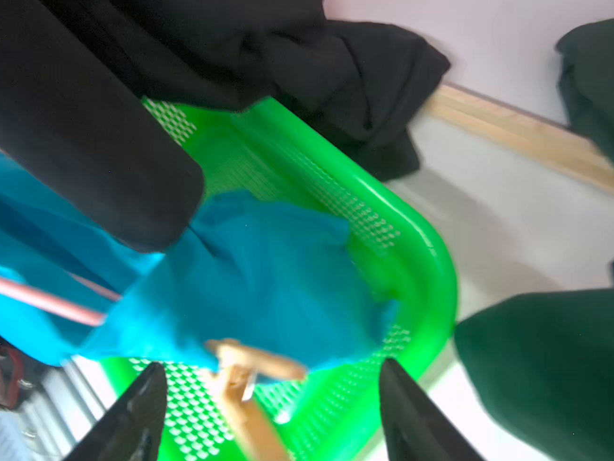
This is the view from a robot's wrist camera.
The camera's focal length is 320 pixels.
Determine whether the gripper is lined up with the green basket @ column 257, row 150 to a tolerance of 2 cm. No.
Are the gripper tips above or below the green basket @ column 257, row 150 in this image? Below.
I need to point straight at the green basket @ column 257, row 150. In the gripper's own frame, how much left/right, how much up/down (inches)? 1.0 in left / 1.6 in down.
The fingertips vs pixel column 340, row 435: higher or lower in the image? Higher.
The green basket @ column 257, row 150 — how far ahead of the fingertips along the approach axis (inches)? 12.4 in.
